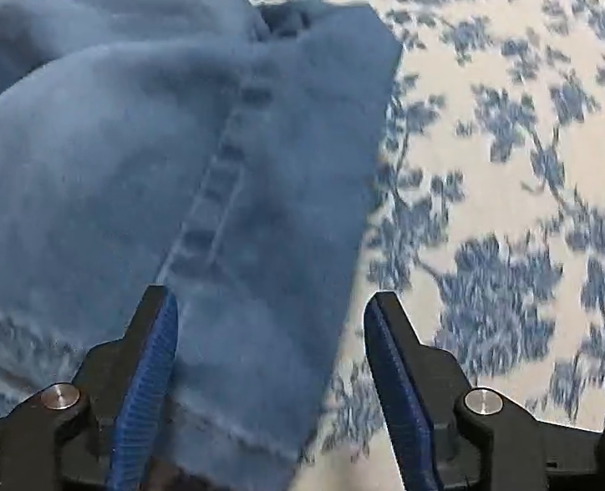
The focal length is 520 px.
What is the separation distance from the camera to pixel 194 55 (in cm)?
17.0

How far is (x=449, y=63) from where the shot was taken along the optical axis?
0.922 feet

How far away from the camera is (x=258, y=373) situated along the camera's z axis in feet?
0.483

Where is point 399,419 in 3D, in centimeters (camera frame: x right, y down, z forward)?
(1.8, 3.3, 9.1)

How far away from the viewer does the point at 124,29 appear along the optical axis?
0.752 feet

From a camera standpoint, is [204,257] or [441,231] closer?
[204,257]

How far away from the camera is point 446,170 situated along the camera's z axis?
230 millimetres

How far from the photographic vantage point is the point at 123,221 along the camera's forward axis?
0.514ft

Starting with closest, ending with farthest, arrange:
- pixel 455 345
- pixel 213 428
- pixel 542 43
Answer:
pixel 213 428 → pixel 455 345 → pixel 542 43

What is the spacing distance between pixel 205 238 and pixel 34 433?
94 mm

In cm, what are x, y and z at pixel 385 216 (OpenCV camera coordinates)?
(3.6, -1.2, 22.0)

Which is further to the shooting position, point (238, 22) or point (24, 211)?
point (238, 22)

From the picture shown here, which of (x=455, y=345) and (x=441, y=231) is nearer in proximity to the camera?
(x=455, y=345)

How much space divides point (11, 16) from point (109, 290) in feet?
0.657

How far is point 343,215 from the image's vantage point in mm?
167

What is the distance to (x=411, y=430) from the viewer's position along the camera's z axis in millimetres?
83

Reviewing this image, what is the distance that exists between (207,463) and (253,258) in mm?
63

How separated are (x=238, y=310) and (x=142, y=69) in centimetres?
9.3

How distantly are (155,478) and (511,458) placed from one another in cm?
13.4

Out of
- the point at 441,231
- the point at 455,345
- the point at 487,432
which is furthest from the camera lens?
the point at 441,231

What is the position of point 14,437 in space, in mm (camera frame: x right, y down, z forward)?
(-42, 31, 65)

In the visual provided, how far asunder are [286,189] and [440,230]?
0.082 metres

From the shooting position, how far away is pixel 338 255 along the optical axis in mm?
163
